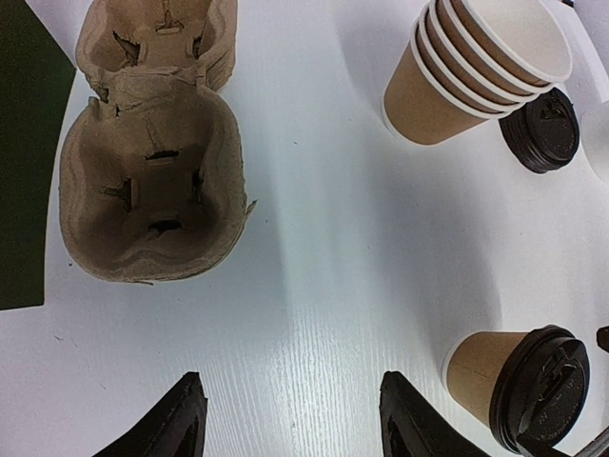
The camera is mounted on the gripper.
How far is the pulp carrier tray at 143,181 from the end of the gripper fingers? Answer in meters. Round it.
I estimate 0.16 m.
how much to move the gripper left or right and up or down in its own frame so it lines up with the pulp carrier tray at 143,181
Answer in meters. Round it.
It's 0.10 m left and 0.03 m up in the gripper's frame.
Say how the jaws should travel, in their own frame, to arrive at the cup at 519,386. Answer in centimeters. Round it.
In the end effector's own frame, reaching the cup at 519,386 takes a move of 13 cm right, 6 cm down and 2 cm forward.
